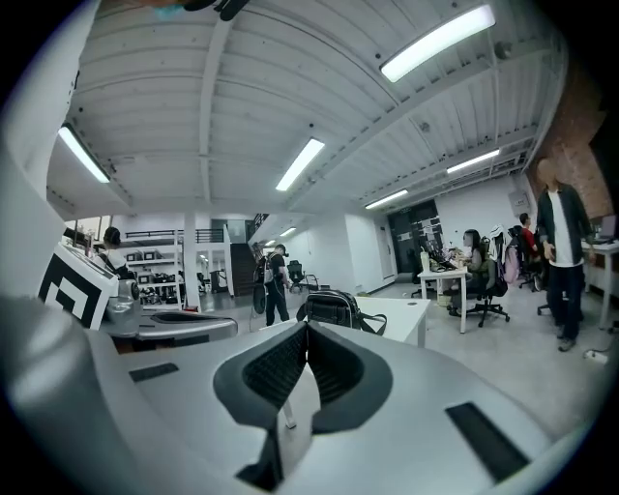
Estimate the camera's range to the bag at (332, 310). 0.53 m
At what distance from the camera does the surface at (372, 305) appear? 0.85 m
